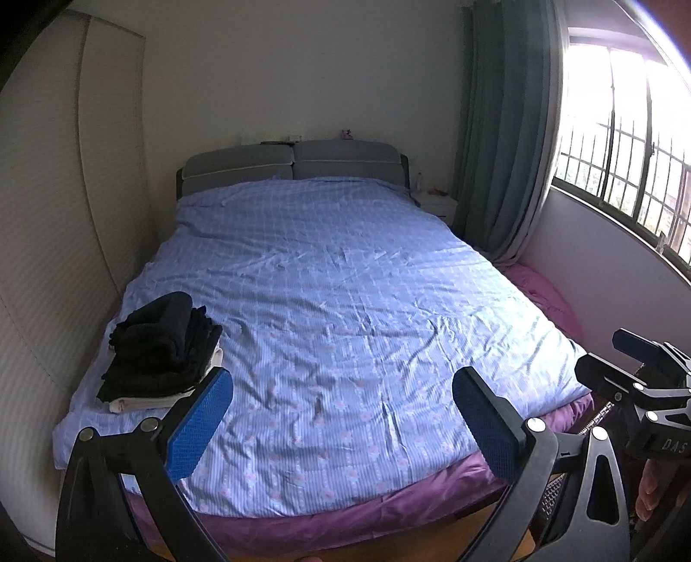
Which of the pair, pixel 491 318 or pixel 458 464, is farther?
pixel 491 318

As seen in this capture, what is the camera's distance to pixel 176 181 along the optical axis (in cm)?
170.6

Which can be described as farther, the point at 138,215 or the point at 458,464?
the point at 138,215

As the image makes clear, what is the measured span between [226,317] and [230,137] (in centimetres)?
180.6

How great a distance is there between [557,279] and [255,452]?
6.211ft

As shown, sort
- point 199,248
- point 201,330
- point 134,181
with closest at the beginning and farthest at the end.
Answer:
1. point 201,330
2. point 199,248
3. point 134,181

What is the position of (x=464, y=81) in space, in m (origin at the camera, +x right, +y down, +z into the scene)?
(1.150, -1.991, 1.686)

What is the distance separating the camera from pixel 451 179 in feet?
7.753

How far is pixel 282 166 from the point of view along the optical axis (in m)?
1.815

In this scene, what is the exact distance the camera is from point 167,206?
1971 mm

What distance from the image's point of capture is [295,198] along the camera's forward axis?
160.9 cm

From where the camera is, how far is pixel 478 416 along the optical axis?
8.4cm

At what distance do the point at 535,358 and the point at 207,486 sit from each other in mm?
917

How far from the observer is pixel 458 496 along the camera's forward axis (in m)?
0.435

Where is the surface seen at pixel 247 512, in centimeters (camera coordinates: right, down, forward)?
(-18.1, 41.7, 35.3)

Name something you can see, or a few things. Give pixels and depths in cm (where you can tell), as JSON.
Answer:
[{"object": "purple sheet", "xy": [346, 519], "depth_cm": 38.7}, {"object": "grey headboard", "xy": [294, 167], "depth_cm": 183.9}, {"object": "blue checked cover", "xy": [337, 294], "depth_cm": 86.3}, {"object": "white wardrobe", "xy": [65, 216]}, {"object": "curtain", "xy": [505, 130], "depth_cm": 141.8}]

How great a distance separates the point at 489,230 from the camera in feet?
6.096

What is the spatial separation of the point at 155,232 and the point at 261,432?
7.939 feet
